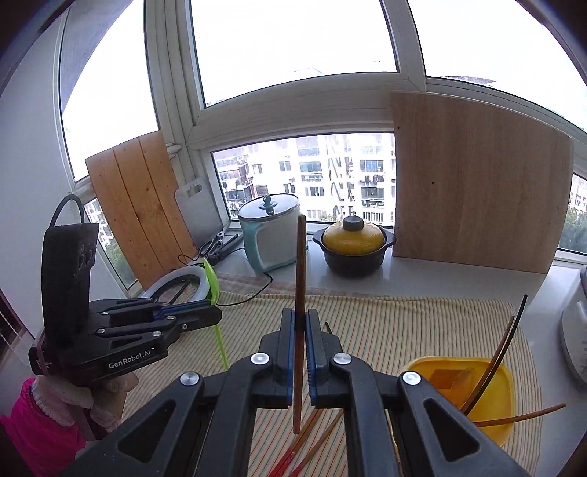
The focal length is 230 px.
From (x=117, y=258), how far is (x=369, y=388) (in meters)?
0.701

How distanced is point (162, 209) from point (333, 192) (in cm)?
52.2

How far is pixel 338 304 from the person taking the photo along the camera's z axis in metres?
0.454

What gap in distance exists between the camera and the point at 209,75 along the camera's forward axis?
1.672ft

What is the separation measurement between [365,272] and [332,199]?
265 millimetres

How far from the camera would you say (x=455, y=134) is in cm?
34.2

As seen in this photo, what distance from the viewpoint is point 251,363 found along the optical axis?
3.02 inches

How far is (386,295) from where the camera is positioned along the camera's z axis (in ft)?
1.482

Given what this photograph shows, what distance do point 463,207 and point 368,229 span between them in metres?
0.249

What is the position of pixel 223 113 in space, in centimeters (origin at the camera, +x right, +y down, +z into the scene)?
(-21.3, -42.1, 55.2)

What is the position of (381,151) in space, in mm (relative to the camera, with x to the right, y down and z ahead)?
(229, -273, 522)

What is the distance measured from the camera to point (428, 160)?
0.403m

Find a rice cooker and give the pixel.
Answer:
(576, 330)

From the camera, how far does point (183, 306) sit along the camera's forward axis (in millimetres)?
181

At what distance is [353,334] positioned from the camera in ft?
1.272

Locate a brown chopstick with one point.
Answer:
(301, 264)

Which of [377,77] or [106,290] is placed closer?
[377,77]

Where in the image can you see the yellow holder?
[492,411]

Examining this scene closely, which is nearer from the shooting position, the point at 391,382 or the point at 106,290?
the point at 391,382

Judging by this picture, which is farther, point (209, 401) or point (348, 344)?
point (348, 344)
